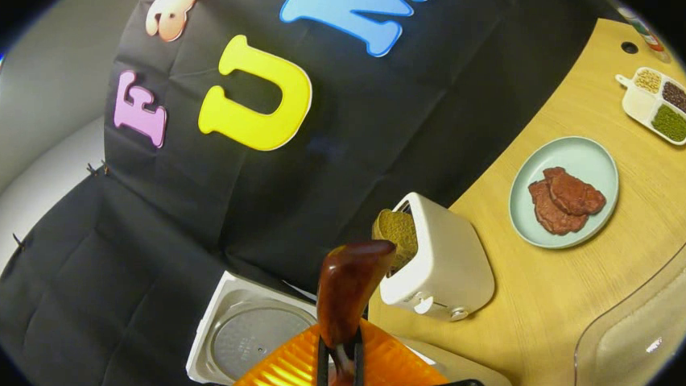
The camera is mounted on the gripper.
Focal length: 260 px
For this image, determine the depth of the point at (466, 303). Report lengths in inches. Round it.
Around 13 inches.

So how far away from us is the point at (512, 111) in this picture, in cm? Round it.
Around 52 centimetres.

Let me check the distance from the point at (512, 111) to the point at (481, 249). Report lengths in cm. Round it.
Around 40 centimetres.

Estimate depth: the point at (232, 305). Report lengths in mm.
Around 320 millimetres.

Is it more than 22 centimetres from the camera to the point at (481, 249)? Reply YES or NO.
YES.

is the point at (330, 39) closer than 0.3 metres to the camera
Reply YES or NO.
NO.

